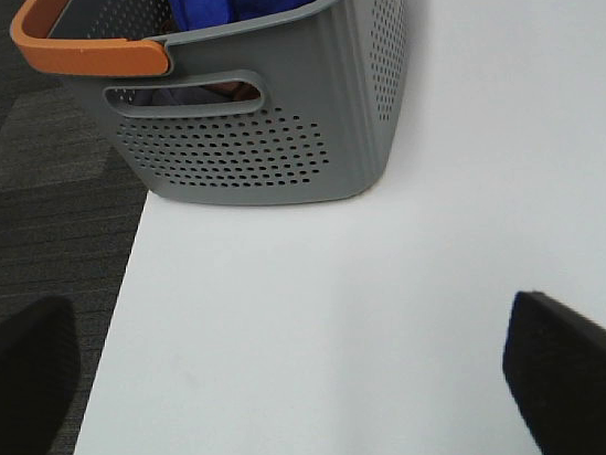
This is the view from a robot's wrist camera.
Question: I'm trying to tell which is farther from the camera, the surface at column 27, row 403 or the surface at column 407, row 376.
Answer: the surface at column 407, row 376

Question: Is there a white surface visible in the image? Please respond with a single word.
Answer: Yes

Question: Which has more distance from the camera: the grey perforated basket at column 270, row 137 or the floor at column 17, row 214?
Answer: the floor

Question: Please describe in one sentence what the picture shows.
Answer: A grey perforated basket with an orange handle, holding a blue item and other contents, rests on a white surface, with dark gripper fingers visible at the left and right edges.

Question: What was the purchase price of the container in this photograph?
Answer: The photograph does not show what the container cost.

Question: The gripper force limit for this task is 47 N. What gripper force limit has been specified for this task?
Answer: 47 N

